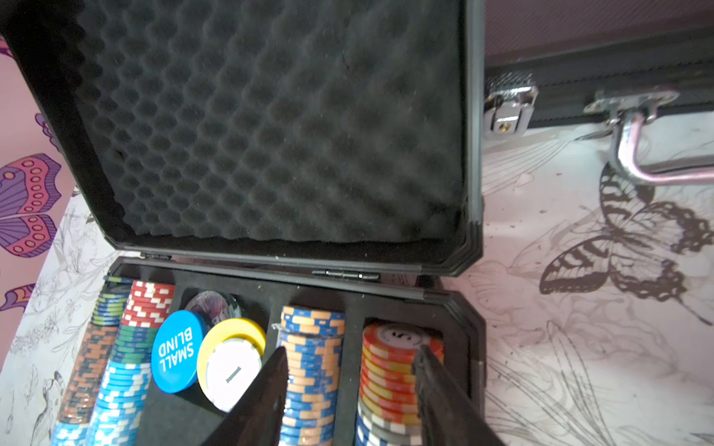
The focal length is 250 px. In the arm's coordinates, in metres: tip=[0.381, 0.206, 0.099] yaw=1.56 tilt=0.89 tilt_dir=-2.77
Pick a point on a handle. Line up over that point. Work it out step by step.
Handle: pixel (626, 135)
Spot straight below the gripper: (372, 353)
Gap right in the picture ~ 0.130 m
Gap up in the picture ~ 0.100 m
Picture right, in the arm's axes = (cos(yaw), sin(yaw)) = (cos(1.56), sin(1.56)) = (0.011, 1.000)
Picture up, in the arm's axes = (-sin(yaw), cos(yaw)) = (-1.000, 0.011)
Move = gap right * picture right + gap up * picture up = 0.130 * (0.011, 1.000) + 0.100 * (-1.000, 0.011) = (-0.099, 0.131) m
New position = tip + move = (0.381, 0.206) + (-0.099, 0.131) = (0.282, 0.337) m
Length of the move = sqrt((-0.099)**2 + 0.131**2) = 0.164 m
Lined up before moving (within 0.02 m)? 0.164 >= 0.02, so no
